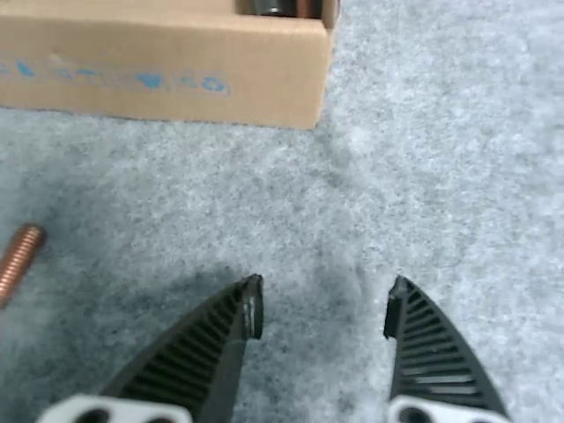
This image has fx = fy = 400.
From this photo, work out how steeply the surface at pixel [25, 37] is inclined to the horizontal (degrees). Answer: Approximately 89°
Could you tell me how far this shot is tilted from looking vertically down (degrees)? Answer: Approximately 22°
